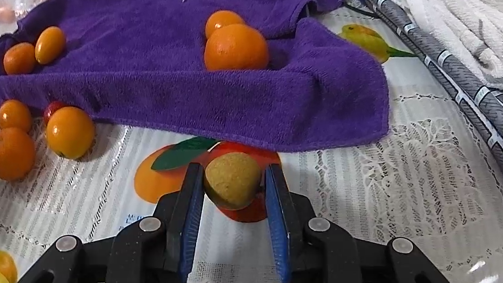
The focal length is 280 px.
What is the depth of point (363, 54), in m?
0.153
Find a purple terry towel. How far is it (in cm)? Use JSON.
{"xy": [132, 61], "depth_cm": 22.4}
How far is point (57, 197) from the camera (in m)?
0.142
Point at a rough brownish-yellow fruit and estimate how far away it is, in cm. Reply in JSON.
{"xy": [232, 177], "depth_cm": 10.6}
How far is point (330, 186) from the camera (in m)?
0.135
